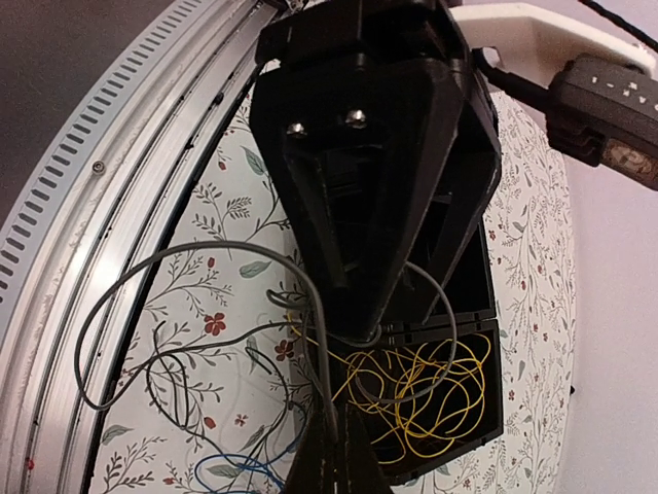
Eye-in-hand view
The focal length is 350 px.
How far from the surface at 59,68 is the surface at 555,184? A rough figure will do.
87 cm

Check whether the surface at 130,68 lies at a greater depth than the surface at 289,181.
Yes

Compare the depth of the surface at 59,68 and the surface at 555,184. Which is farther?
The surface at 555,184

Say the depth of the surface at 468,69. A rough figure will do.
10 cm

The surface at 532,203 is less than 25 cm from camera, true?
No

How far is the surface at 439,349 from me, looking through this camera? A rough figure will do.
32 cm

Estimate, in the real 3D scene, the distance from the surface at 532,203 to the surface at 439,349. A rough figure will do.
41 cm

